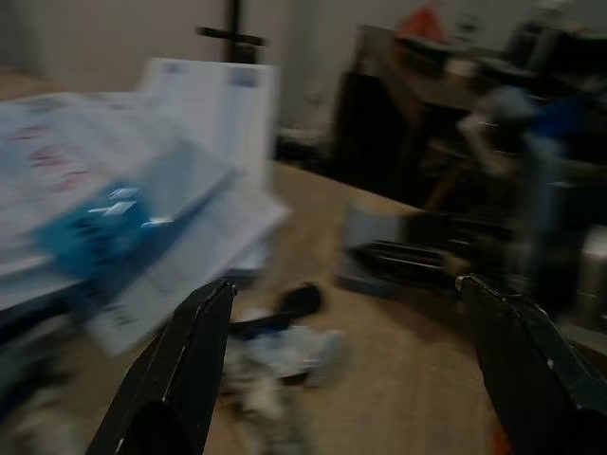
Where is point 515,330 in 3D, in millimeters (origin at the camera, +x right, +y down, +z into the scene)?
(43, 20, 80)

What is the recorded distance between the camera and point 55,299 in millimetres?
189

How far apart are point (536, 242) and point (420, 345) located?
94 millimetres

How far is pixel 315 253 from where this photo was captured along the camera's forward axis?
0.31 m

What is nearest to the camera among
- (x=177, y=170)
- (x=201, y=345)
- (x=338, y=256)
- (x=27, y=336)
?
(x=201, y=345)

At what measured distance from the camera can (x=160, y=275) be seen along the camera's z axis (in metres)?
0.24

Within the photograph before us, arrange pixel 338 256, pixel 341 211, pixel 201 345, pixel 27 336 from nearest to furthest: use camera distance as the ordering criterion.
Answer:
pixel 201 345, pixel 27 336, pixel 338 256, pixel 341 211

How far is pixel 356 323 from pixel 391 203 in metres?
0.17

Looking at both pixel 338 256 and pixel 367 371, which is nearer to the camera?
pixel 367 371

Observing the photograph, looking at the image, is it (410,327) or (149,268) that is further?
(410,327)

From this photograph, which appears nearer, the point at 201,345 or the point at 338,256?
the point at 201,345

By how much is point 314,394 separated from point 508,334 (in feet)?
0.49

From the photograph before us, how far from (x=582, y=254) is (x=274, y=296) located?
0.18m

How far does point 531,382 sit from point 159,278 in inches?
8.35

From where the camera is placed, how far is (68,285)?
0.19 metres

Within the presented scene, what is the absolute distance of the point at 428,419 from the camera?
211mm

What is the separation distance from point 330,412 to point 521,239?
14.2 cm

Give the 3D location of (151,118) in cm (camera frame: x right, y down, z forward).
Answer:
(-10.7, -7.9, 26.1)

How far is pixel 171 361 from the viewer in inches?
2.76

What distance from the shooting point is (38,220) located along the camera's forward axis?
0.20 meters

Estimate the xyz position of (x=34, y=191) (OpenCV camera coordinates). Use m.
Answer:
(-0.148, -0.023, 0.206)

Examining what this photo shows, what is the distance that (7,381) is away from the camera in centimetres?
16.6

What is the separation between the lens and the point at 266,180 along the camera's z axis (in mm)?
287
